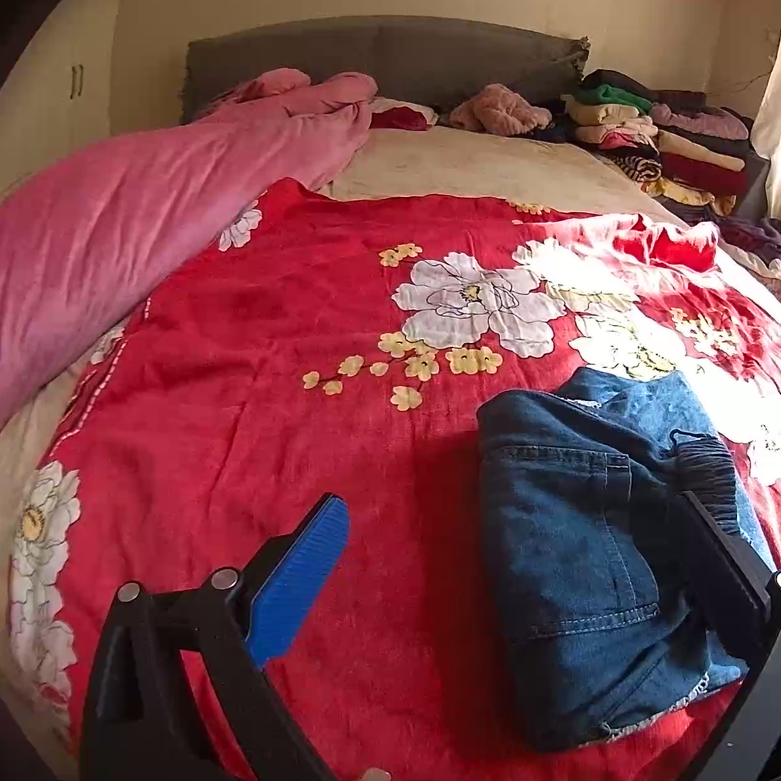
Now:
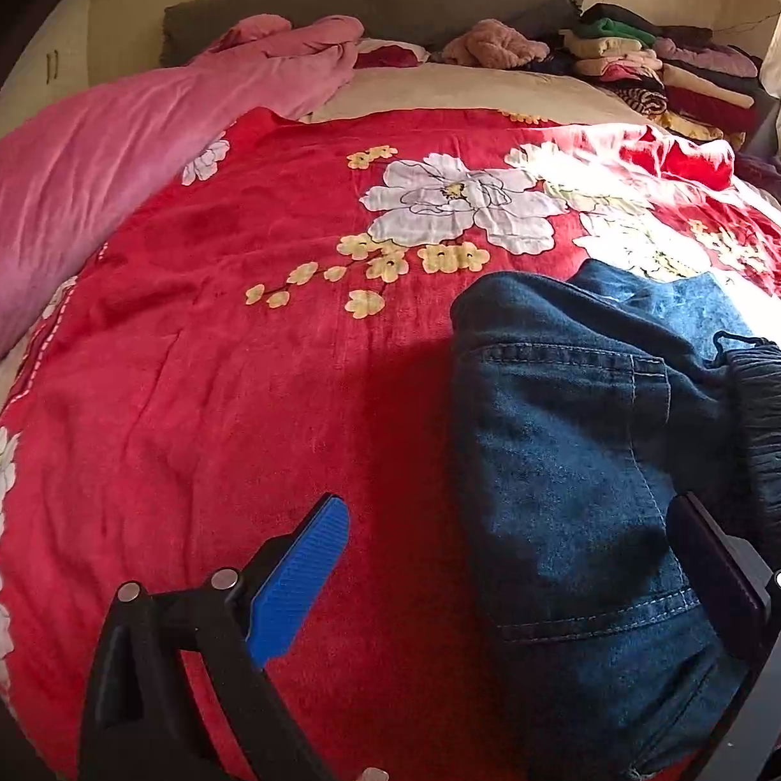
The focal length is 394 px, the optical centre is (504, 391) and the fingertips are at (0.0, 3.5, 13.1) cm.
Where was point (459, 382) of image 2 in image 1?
[488, 472]
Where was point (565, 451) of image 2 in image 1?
[559, 519]
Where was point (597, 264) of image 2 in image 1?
[586, 371]
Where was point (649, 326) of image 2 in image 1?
[621, 430]
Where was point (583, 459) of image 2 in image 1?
[571, 524]
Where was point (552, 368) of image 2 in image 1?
[551, 464]
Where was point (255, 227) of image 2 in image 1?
[300, 314]
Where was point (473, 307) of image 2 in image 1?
[494, 419]
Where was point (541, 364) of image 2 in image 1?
[544, 461]
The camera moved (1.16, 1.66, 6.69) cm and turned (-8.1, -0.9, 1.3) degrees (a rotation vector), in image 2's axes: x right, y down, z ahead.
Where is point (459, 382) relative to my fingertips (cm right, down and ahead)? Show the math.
Same point in image 1: (488, 472)
Lens distortion: small
Corrected for the turn = (488, 472) rotated by (8.1, 0.9, -1.3) degrees = (496, 415)
Shift in x = 496 - 459 = 37 px
Pixels from centre = 496 - 504 = -8 px
Depth = (focal length × move right - pixels from centre × move ahead) / shift = (394 × 1.16 - (-8) × 6.69) / 37 = (457.04 - (-53.52)) / 37 = 510.56 / 37 = 13.8 cm
Right of the camera = (x - centre x) × depth / focal length = (459 - 504) × 13.8 / 394 = -1.6 cm
Down from the camera = (y - centre y) × depth / focal length = (382 - 391) × 13.8 / 394 = -0.3 cm
Offset = (right, down, depth) - fingertips = (-1.6, -0.3, 13.8) - (0.0, 3.5, 13.1) = (-1.6, -3.8, 0.7) cm
Between the fingers? no
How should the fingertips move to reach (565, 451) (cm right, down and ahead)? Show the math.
Same point in image 1: (559, 519)
Lens distortion: small
Corrected for the turn = (559, 519) rotated by (8.1, 0.9, -1.3) degrees = (566, 459)
Shift in y = 459 - 451 = 8 px, too small to triangulate
Depth by eye ≈ 12.5 cm
Right of the camera = (x - centre x) × depth / focal length = (565 - 504) × 12.5 / 394 = 1.9 cm
Down from the camera = (y - centre y) × depth / focal length = (451 - 391) × 12.5 / 394 = 1.9 cm
Offset = (right, down, depth) - fingertips = (1.9, 1.9, 12.5) - (0.0, 3.5, 13.1) = (1.9, -1.6, -0.6) cm
Between the fingers? maybe
